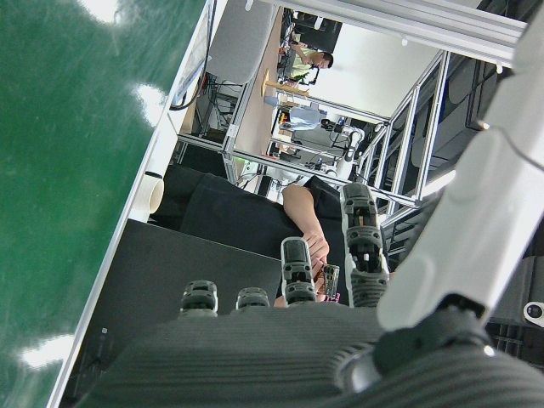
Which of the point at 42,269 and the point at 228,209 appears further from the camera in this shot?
the point at 228,209

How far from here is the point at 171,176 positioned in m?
1.248

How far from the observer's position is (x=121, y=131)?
0.229 metres

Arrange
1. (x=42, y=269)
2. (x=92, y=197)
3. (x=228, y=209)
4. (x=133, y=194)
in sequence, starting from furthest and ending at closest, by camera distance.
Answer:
(x=228, y=209) → (x=133, y=194) → (x=92, y=197) → (x=42, y=269)

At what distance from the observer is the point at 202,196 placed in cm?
120.9

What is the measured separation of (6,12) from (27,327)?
14.2 cm

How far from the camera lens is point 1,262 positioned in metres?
0.157

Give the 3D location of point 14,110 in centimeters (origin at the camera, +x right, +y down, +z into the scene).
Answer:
(-9.1, -3.4, 13.8)

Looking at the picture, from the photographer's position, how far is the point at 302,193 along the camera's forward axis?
129.9cm

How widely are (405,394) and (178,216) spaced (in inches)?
45.56

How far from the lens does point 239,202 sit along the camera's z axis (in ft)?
4.041

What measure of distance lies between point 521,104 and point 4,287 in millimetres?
190

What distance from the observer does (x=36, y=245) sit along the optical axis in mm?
177

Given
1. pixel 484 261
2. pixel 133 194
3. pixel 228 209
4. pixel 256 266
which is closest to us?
pixel 484 261

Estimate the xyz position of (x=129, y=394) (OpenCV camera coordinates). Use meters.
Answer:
(-0.029, 0.037, 0.078)

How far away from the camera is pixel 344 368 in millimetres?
78

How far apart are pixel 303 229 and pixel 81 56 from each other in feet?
3.456

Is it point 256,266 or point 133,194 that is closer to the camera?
point 133,194

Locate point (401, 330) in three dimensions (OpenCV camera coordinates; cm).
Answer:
(2.5, 2.4, 7.6)

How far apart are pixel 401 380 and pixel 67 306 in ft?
0.716

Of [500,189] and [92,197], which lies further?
[92,197]

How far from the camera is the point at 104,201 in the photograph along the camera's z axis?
236mm

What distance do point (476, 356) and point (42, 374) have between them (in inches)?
9.34
